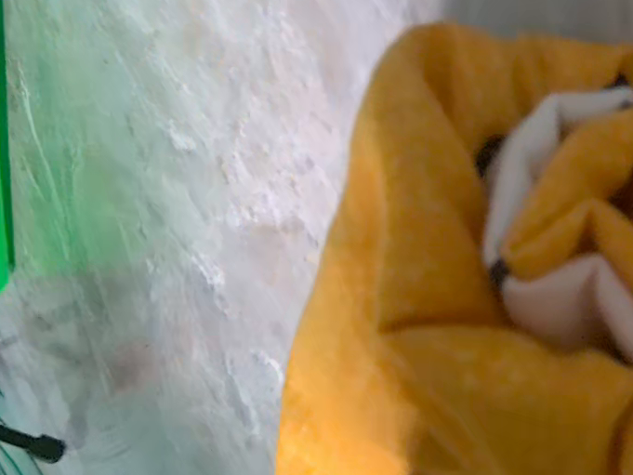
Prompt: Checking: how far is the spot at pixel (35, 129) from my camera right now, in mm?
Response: Roughly 295 mm

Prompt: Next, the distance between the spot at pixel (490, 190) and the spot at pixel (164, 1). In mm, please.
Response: Roughly 114 mm

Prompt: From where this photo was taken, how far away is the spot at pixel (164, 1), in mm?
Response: Roughly 166 mm

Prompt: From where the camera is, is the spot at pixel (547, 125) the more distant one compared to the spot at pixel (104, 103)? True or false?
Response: False

